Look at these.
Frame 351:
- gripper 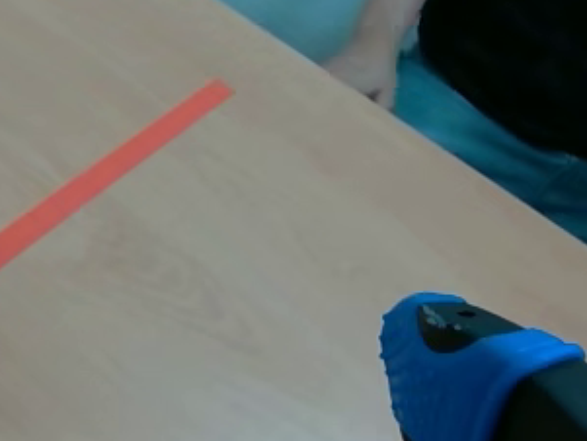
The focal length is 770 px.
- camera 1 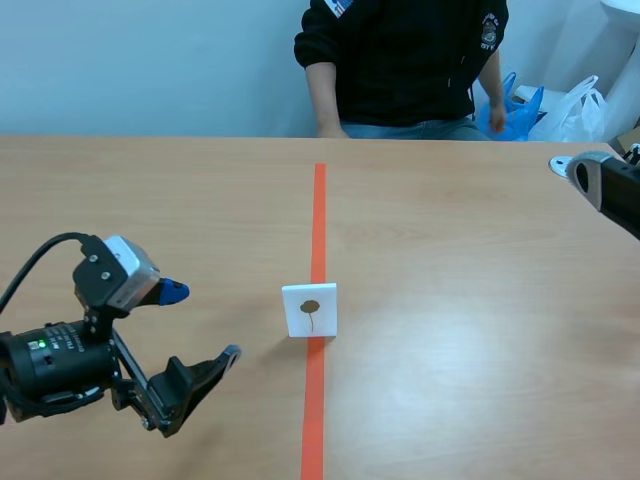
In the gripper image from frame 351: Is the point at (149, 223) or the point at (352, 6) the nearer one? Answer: The point at (149, 223).
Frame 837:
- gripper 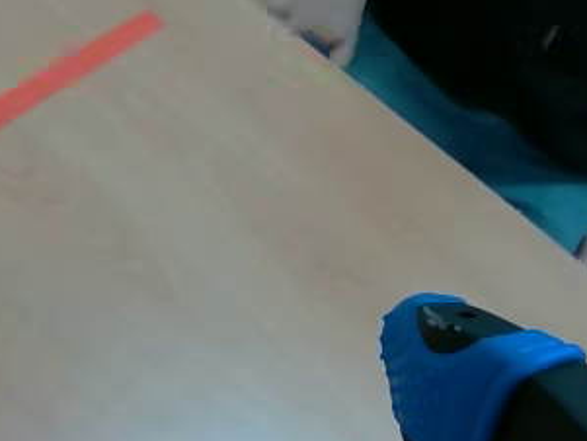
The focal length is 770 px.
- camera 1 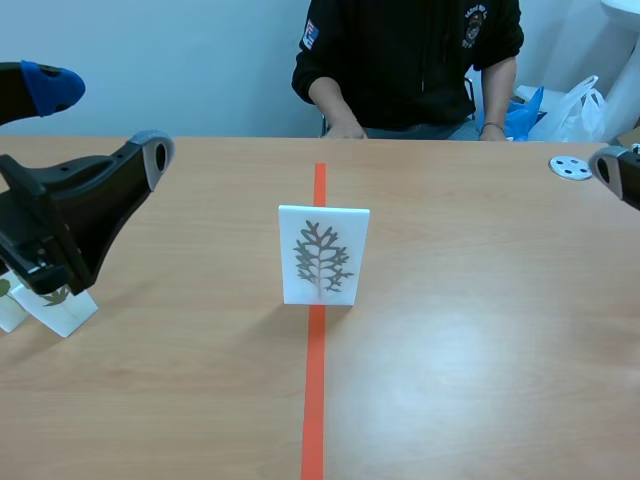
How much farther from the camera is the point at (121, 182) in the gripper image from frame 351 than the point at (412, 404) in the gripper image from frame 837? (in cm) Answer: 39.3cm.
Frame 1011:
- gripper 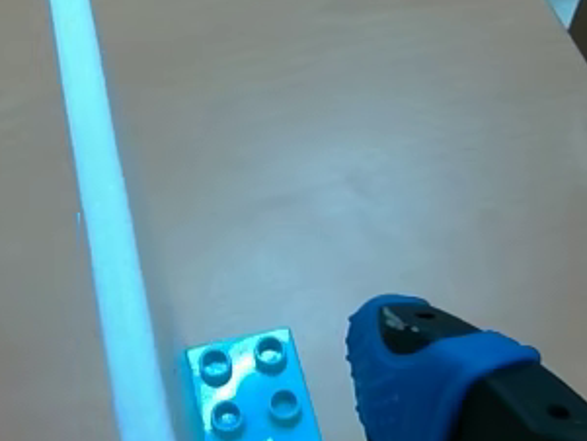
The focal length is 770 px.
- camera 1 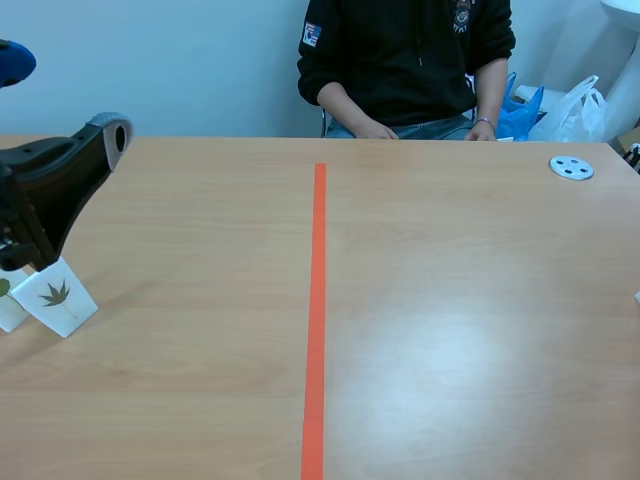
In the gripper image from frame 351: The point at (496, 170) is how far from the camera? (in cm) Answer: About 90.8cm.
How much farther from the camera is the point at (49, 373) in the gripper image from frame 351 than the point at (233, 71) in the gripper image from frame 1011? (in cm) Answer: 9.8cm.
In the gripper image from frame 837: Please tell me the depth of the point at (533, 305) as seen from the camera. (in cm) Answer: About 58.7cm.
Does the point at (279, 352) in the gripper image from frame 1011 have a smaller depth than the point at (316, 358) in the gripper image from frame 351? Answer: Yes.
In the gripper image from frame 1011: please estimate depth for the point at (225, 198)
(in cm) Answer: About 27.6cm.
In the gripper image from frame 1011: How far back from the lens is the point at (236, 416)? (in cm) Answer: About 21.3cm.
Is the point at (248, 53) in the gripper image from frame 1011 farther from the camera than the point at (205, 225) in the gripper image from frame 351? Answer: No.
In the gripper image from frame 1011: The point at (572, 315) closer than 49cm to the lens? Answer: Yes.
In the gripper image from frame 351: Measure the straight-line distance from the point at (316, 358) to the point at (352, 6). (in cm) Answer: About 77.9cm.
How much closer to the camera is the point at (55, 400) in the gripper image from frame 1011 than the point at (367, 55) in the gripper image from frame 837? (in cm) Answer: 65.6cm.
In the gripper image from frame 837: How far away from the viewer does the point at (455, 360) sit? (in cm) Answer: About 11.1cm.
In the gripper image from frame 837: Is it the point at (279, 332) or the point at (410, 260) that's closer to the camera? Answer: The point at (279, 332).
